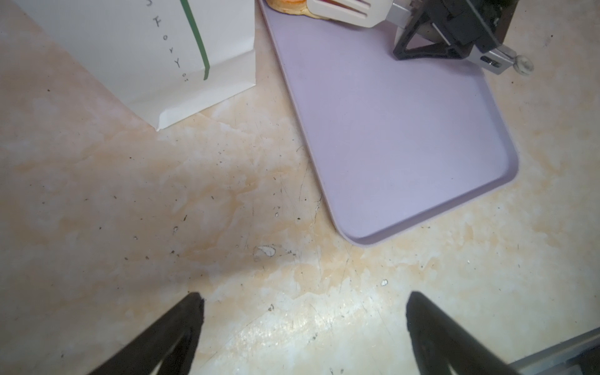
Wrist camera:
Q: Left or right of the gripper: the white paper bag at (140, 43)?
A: left
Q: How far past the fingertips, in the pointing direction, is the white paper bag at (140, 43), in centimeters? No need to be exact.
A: roughly 9 centimeters
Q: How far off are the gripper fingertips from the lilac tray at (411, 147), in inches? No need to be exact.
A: roughly 9 inches
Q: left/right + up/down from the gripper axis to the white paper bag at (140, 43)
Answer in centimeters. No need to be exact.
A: 10 centimeters left, 10 centimeters up
